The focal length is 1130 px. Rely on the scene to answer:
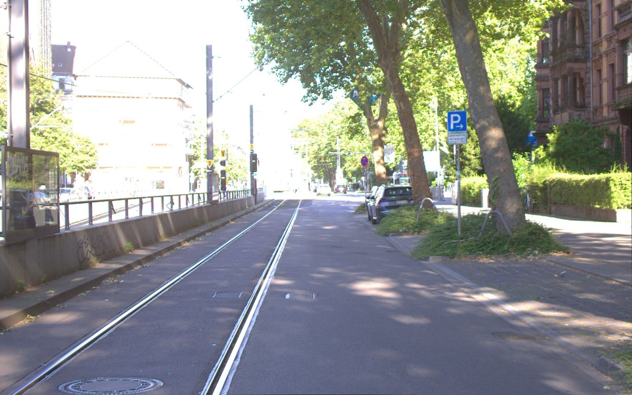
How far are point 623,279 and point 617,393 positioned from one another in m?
8.05

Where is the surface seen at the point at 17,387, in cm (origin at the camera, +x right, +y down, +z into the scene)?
(-223, 146, 851)

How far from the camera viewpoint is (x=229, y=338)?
36.5 ft

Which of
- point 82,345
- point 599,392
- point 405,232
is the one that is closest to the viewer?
point 599,392

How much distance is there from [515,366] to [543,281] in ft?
24.6

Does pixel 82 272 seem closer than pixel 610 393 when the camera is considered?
No

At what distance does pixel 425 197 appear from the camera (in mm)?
38790

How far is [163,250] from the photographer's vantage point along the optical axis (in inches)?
924

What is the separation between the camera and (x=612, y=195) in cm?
3711

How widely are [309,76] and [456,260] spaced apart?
44.1 metres

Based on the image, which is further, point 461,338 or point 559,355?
point 461,338

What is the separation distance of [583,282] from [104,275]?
280 inches

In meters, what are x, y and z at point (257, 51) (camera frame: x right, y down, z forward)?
(-3.19, -7.92, 63.51)

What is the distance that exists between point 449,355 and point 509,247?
39.9 ft

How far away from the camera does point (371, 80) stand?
2417 inches

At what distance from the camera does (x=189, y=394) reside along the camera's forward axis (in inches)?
322

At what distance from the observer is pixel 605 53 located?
61.5 metres

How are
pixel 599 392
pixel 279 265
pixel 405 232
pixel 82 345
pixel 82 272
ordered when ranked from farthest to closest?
pixel 405 232
pixel 279 265
pixel 82 272
pixel 82 345
pixel 599 392

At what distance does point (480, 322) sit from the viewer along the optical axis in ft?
41.5

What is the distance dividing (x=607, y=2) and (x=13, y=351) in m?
55.9

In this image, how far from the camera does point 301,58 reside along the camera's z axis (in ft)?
189

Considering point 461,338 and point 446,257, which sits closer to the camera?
point 461,338

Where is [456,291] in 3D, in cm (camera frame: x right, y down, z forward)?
(205, 140, 1623)
